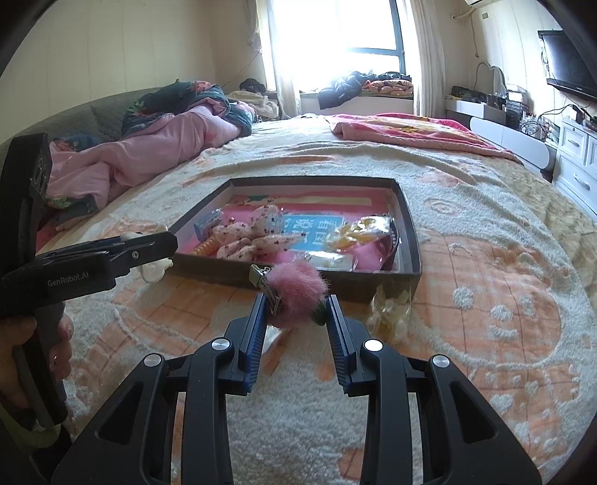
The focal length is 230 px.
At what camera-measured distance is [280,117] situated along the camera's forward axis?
2252 millimetres

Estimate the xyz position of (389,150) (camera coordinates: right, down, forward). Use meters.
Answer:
(0.254, -0.257, 0.548)

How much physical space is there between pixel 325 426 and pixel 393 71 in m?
3.382

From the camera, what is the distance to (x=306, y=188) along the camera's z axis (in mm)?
388

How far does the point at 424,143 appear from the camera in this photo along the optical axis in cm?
62.9

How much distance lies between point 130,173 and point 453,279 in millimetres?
959

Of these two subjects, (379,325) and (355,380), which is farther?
(379,325)

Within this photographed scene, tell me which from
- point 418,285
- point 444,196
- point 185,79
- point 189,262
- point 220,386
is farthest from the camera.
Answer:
point 185,79

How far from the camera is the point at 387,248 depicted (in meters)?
0.214

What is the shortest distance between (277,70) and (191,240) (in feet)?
8.613

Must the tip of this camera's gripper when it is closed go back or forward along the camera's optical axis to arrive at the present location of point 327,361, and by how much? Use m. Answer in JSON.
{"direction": "forward", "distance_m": 0.025}

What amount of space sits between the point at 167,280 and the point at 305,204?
23.7 centimetres

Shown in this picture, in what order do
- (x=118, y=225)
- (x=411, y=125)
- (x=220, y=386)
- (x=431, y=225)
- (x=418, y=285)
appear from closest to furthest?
(x=220, y=386) < (x=418, y=285) < (x=431, y=225) < (x=118, y=225) < (x=411, y=125)

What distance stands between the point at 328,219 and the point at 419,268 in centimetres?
16.7

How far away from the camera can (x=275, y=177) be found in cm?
39.6

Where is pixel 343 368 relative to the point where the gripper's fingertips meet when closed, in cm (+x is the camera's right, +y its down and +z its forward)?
(1.5, 0.6, -6.0)

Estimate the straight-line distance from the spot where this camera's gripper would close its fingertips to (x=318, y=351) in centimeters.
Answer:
5.8

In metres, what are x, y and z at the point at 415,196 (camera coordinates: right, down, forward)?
(0.208, -0.084, 0.355)

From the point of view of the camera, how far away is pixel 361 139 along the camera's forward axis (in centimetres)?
68.1

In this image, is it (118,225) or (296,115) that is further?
(296,115)

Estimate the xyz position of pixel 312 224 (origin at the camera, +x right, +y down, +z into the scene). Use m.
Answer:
(0.022, -0.027, 0.308)

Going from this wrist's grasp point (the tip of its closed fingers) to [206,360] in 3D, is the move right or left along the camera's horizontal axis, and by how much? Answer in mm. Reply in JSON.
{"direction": "left", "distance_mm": 30}

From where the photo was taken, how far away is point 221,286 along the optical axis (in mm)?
234

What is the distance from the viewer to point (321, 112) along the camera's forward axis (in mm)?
2426

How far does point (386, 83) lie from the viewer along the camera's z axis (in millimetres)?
2097

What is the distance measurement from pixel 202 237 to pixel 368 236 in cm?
21.4

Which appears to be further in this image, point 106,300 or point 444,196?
point 444,196
